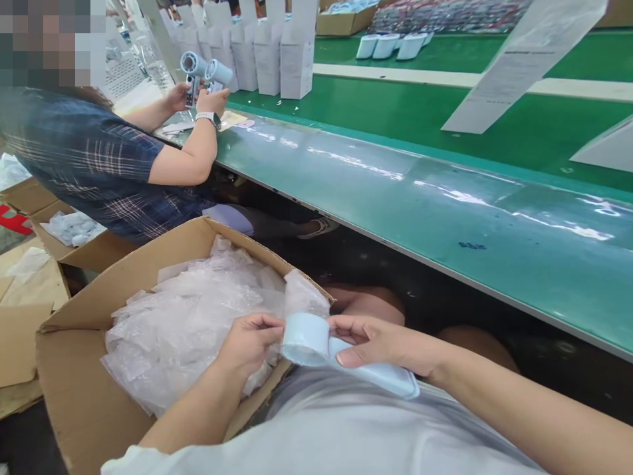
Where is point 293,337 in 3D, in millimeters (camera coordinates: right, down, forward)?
(-29, 162, 264)

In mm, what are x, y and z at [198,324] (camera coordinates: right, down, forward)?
(-313, 324, 505)

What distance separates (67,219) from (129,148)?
118.4 cm

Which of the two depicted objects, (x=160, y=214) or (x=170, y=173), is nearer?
(x=170, y=173)

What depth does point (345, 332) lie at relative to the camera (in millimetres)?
327

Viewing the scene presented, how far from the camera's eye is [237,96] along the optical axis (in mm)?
734

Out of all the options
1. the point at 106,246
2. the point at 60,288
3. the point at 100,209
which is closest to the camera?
the point at 100,209

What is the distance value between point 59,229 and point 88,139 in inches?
46.72

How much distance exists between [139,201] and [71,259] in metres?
0.781

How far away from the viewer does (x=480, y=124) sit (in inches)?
22.01

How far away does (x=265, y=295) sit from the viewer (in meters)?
0.653

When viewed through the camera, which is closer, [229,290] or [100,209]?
[100,209]

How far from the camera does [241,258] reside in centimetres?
68.1

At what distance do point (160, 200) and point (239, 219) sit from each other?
0.279 meters

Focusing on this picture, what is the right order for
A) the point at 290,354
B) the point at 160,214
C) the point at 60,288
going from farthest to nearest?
the point at 60,288
the point at 160,214
the point at 290,354

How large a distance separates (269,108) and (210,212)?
47.1 cm

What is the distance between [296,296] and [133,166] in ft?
1.547

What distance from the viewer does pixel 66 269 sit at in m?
0.914

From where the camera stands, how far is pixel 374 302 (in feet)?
1.922

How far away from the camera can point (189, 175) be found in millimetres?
435

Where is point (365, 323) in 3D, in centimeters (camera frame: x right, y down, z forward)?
(5.6, 14.7, 31.1)

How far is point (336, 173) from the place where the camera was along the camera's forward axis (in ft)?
1.627

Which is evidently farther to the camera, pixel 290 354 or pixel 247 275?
pixel 247 275
